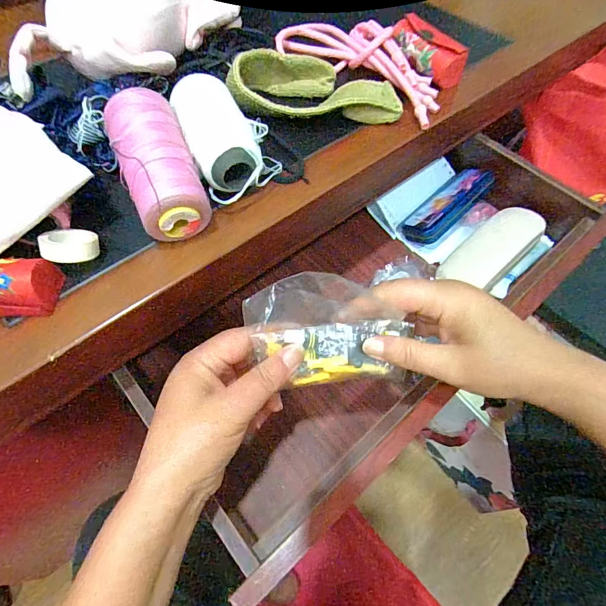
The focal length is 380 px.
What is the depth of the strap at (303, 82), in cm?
35.0
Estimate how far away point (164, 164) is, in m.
0.257
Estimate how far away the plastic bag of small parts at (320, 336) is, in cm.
26.9
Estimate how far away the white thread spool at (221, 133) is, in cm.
31.0
